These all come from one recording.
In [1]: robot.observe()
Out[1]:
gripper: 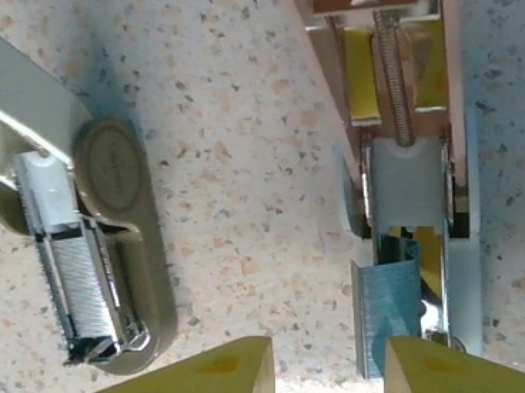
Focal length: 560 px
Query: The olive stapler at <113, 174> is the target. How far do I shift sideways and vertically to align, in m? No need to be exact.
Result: Left by 0.05m; up by 0.01m.
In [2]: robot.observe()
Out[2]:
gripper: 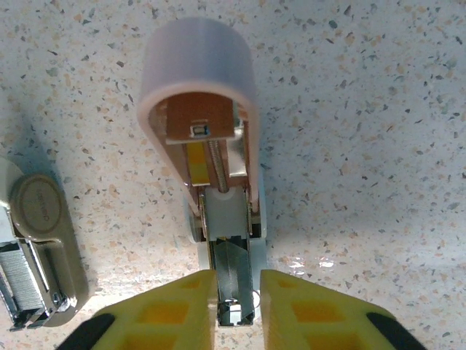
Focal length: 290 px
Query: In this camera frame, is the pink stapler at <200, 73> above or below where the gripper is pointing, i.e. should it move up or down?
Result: Up.
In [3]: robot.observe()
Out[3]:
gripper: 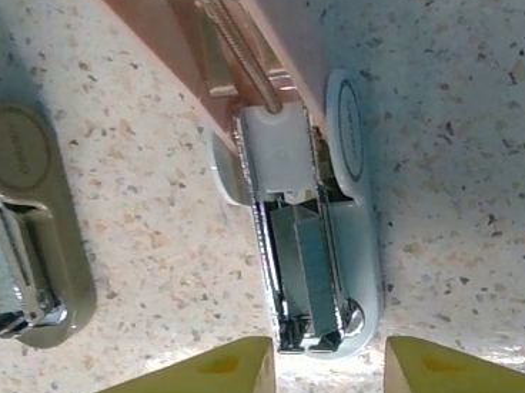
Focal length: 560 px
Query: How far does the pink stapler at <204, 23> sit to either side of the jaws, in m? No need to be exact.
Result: Left by 0.02m.
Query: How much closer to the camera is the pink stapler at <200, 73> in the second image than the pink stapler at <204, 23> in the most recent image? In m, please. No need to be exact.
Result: 0.04m.
